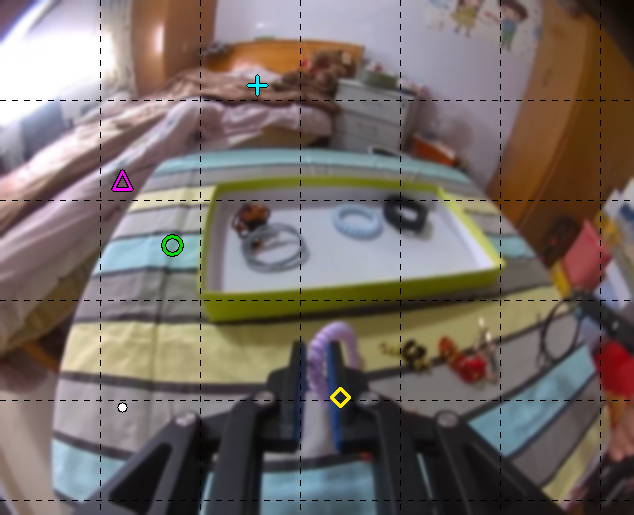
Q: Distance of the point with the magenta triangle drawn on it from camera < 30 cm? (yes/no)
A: no
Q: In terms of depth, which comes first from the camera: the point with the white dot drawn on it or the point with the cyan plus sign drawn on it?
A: The point with the white dot drawn on it is closer.
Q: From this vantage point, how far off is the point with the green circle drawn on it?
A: I'd say 21.8 cm.
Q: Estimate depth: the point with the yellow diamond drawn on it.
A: I'd say 7.4 cm.
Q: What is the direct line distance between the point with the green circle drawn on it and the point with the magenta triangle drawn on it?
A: ~41.6 cm
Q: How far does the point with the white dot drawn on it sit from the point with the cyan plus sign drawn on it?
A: That's roughly 143.5 cm.
